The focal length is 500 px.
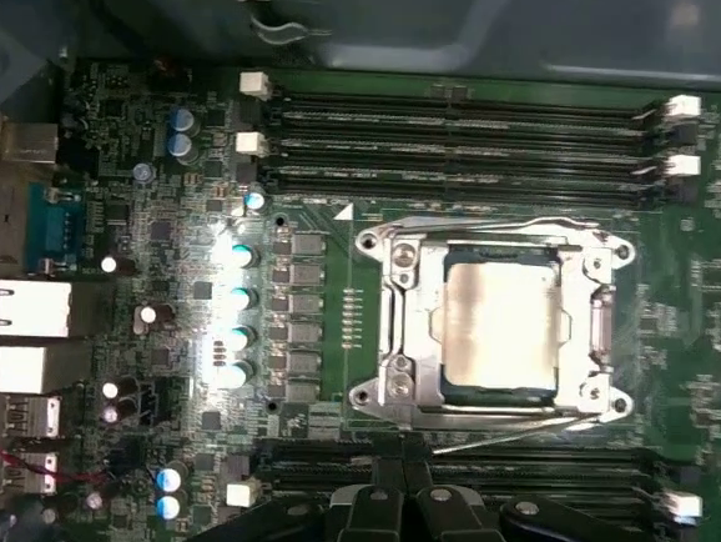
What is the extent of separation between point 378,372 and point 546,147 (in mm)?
104

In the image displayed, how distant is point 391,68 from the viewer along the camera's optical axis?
186 mm

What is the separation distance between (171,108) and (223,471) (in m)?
0.134

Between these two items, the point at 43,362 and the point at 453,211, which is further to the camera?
the point at 453,211

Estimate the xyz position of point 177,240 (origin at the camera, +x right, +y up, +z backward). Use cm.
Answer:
(-6.7, 1.1, -18.1)

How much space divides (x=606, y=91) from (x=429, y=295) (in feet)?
0.338

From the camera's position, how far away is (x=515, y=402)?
0.177 meters

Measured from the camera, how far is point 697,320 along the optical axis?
183 mm

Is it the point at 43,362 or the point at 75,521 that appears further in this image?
the point at 75,521

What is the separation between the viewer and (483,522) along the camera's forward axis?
108mm

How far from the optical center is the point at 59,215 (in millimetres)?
170

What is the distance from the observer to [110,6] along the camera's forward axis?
0.454ft

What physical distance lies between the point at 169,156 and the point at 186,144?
0.043ft

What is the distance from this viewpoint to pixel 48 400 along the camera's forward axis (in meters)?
0.163

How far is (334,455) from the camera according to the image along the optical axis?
0.576 ft

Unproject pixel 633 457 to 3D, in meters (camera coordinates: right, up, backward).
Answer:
(0.101, -0.069, -0.178)

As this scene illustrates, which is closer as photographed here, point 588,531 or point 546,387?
point 588,531
